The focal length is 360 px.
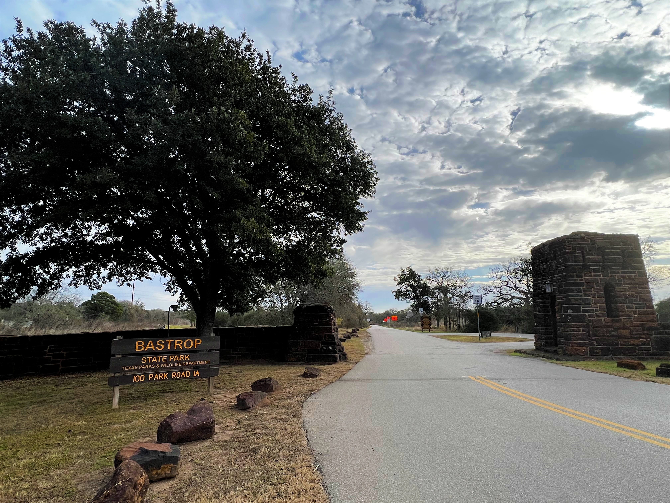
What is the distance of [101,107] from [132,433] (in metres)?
8.43

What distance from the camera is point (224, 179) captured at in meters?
9.41

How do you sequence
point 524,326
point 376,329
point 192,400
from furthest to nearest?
1. point 376,329
2. point 524,326
3. point 192,400

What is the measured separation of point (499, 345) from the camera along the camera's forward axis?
68.3 feet

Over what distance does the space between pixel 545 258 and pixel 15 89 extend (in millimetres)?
19266

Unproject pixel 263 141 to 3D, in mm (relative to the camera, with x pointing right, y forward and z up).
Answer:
(-1970, 10055, 3025)

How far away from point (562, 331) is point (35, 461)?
16.2m

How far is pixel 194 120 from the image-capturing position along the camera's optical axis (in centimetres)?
898

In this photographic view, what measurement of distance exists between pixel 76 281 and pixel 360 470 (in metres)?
14.1

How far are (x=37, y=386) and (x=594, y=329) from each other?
731 inches

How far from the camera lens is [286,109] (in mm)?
11211

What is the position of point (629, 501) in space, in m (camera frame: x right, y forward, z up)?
(2.35, 2.91, -1.99)

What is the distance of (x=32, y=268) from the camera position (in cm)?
1195

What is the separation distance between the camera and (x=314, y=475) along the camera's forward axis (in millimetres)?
3527

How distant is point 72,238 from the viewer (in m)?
12.0

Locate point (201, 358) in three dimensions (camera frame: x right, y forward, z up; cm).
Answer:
(-301, 823, -241)

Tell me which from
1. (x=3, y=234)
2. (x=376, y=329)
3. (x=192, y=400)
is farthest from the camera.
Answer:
(x=376, y=329)

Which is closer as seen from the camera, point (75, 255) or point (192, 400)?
point (192, 400)

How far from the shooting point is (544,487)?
317 centimetres

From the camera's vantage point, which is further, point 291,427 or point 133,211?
point 133,211

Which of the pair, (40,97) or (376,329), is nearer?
(40,97)

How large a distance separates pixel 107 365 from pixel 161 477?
476 inches

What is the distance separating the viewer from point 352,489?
323 cm
